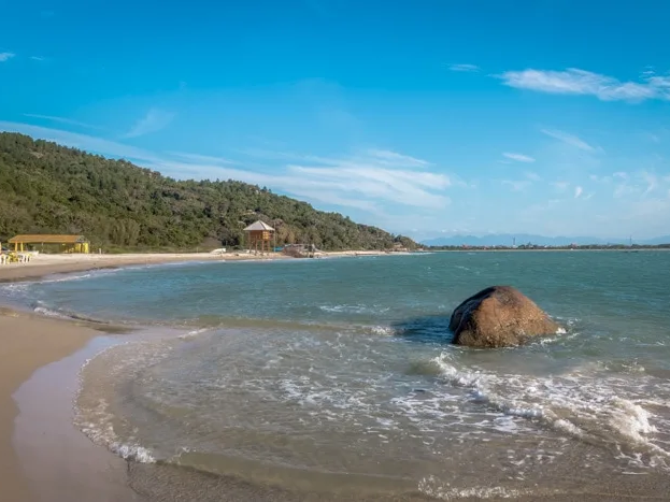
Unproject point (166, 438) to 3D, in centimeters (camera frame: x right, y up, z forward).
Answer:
(-196, -217, 576)

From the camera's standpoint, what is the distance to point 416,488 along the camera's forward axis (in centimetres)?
450

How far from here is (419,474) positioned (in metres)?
4.79

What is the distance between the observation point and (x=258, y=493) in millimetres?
4407

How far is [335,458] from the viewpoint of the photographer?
518 cm

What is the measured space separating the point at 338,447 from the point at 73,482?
2.59m

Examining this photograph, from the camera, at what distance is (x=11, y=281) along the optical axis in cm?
2986

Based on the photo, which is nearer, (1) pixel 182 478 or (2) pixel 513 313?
(1) pixel 182 478

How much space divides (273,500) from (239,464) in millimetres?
853

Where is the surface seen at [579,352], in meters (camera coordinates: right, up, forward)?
(5.27, -2.18, 10.52)

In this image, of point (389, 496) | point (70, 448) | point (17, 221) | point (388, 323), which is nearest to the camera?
point (389, 496)

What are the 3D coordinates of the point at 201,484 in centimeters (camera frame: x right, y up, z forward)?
(-123, -216, 458)

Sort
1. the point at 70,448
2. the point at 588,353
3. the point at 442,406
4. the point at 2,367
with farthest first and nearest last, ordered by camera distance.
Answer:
the point at 588,353 → the point at 2,367 → the point at 442,406 → the point at 70,448

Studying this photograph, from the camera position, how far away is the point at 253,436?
5.80 meters

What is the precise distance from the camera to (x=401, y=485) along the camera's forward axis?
15.0 ft

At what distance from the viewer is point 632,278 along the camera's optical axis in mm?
32316

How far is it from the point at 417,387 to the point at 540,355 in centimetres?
374

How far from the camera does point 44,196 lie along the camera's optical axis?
7927 centimetres

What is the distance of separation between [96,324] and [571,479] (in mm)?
13354

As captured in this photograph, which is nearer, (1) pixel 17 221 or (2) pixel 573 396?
(2) pixel 573 396

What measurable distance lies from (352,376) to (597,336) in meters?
7.27

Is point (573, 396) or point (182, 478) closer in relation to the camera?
point (182, 478)

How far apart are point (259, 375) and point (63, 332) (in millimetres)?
6765
